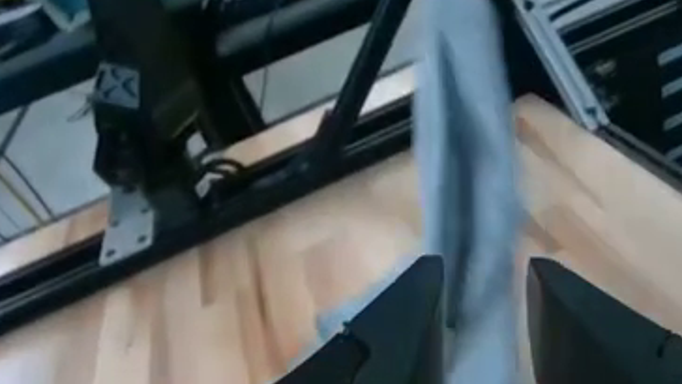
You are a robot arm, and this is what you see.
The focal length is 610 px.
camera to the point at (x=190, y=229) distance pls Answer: 58.8 cm
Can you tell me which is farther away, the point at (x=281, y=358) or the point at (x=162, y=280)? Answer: the point at (x=162, y=280)
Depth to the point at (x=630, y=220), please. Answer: 40.7 cm
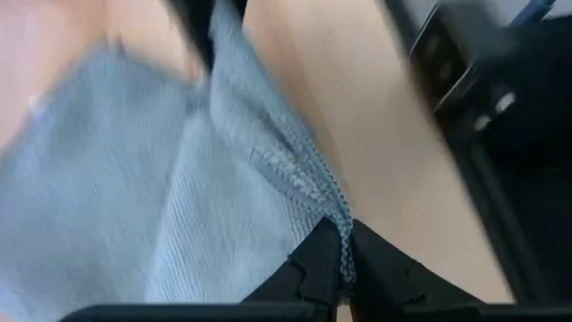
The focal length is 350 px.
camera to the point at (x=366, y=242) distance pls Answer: 8.4 cm
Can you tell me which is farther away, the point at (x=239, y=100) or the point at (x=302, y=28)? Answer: the point at (x=302, y=28)
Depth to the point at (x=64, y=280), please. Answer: 17.3 cm
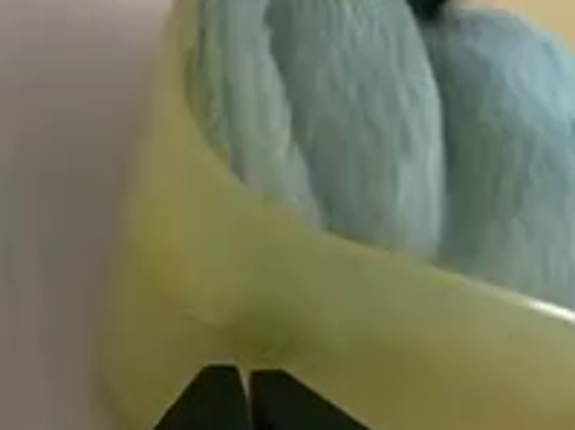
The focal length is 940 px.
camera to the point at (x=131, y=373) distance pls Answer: 13.3 cm
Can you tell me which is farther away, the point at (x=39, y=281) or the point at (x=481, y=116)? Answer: the point at (x=39, y=281)
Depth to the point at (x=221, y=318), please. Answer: 11.1 cm
